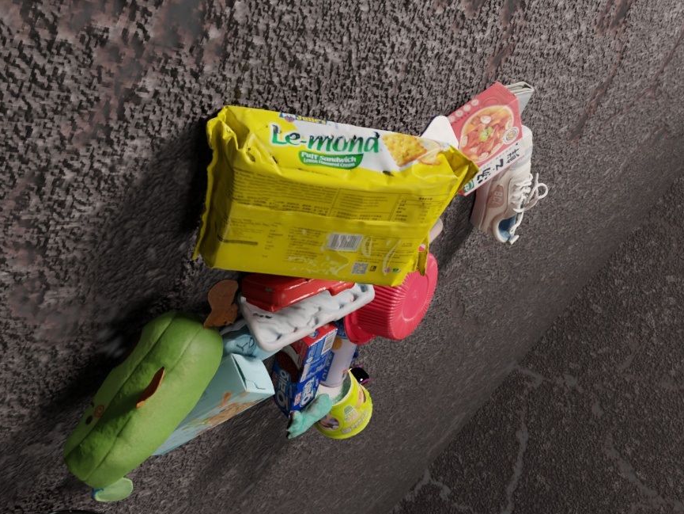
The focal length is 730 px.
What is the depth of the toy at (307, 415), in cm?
112.6
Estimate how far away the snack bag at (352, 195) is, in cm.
67.0
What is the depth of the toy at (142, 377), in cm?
73.0
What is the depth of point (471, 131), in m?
0.909
